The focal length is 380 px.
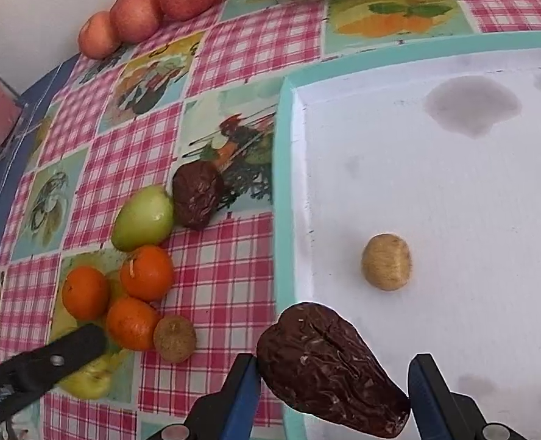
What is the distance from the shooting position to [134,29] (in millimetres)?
410

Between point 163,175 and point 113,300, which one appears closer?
point 113,300

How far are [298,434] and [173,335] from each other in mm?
89

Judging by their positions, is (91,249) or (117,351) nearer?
(117,351)

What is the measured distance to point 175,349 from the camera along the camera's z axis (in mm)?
193

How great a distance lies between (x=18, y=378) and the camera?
0.386ft

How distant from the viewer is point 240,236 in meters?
0.229

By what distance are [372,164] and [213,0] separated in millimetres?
329

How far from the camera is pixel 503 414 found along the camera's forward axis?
12.7 centimetres

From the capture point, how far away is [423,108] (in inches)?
8.28

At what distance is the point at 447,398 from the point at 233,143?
228 mm

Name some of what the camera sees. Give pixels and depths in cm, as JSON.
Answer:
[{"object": "small tan fruit", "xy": [387, 261], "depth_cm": 16.0}, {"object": "brown kiwi", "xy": [173, 338], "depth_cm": 19.4}, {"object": "dark wrinkled avocado", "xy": [330, 386], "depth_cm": 9.6}, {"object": "white tray", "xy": [292, 238], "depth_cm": 19.0}]

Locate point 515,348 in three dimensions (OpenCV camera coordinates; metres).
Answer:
(0.111, 0.057, 0.137)

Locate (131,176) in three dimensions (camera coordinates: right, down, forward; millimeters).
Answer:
(-121, -39, 306)

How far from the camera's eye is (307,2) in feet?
1.063

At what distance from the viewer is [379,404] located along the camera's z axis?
3.82 inches

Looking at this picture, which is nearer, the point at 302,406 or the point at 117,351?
the point at 302,406

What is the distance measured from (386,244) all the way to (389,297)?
0.029 metres
